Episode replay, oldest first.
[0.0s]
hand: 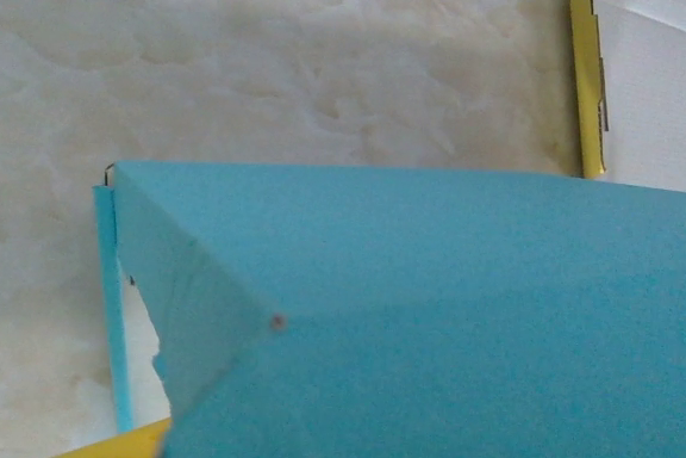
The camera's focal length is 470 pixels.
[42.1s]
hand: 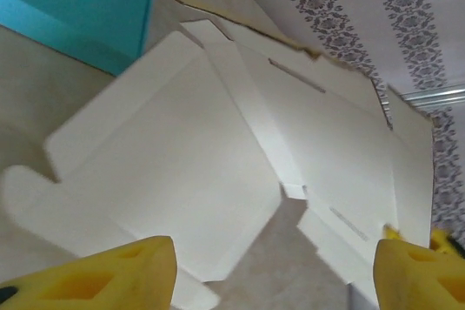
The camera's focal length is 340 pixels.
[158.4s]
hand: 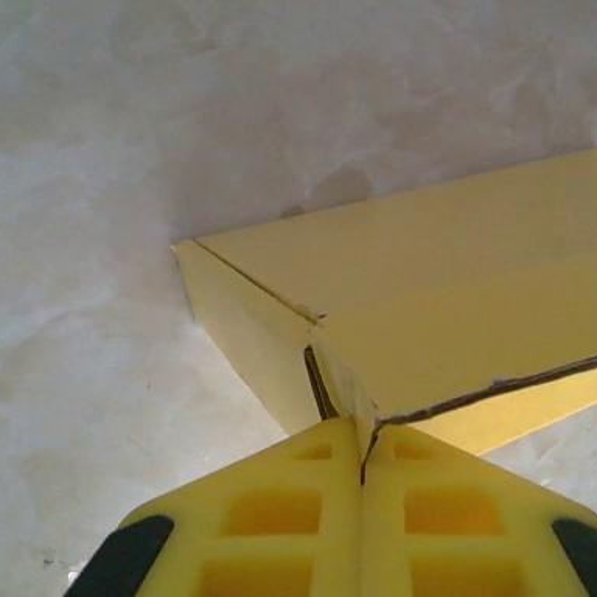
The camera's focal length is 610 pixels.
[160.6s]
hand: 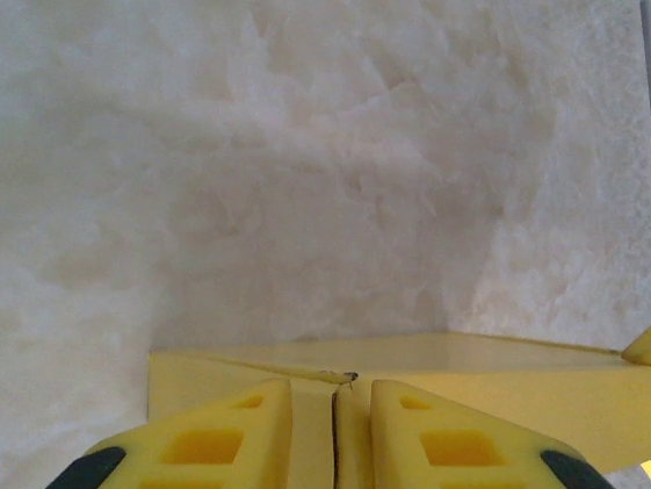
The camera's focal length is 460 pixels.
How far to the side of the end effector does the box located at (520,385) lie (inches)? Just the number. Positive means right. 2.1
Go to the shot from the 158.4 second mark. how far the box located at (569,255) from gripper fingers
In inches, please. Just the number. 2.6
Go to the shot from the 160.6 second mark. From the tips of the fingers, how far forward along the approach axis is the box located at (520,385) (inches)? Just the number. 1.1
